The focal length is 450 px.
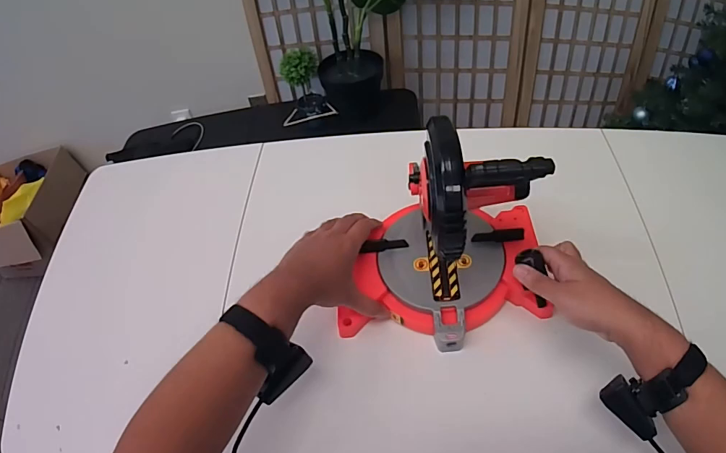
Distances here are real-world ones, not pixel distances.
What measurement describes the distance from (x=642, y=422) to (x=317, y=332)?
38.1 cm

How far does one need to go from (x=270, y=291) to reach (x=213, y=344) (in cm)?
7.5

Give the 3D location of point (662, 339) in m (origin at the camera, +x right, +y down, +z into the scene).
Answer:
(0.254, 0.097, 0.308)

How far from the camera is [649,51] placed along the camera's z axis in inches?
43.94

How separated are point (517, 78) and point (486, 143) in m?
0.716

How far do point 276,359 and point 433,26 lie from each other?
106.3cm

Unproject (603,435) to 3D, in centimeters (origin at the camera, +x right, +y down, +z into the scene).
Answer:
(25.8, 23.0, 39.5)

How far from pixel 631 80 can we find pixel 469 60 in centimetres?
55.2

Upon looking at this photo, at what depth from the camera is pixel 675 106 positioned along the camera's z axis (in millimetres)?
955

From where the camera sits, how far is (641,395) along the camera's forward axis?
12.84 inches

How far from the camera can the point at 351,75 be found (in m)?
1.156

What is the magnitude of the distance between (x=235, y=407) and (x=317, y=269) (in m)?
0.162

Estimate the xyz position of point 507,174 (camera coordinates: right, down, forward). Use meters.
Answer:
(0.120, -0.044, 0.356)

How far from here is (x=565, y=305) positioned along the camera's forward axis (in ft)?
1.217

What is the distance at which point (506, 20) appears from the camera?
1124mm

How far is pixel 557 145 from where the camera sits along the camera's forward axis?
26.44 inches

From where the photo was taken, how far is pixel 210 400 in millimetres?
332

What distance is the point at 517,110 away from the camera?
135.6 centimetres
